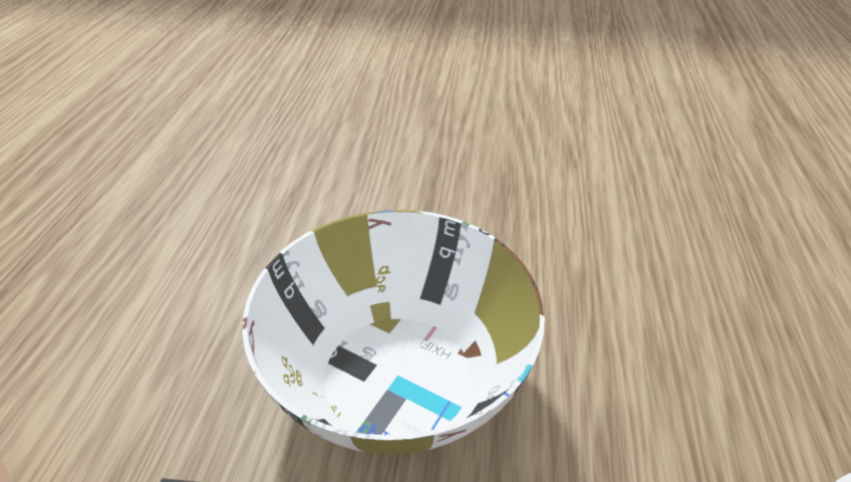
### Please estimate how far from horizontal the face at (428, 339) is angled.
About 0°

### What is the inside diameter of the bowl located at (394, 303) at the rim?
About 11.7 centimetres

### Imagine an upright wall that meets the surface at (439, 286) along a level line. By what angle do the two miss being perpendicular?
About 58°

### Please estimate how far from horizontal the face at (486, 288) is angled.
About 62°

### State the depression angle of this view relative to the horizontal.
About 42°

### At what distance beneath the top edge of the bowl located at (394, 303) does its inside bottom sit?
About 4.9 centimetres

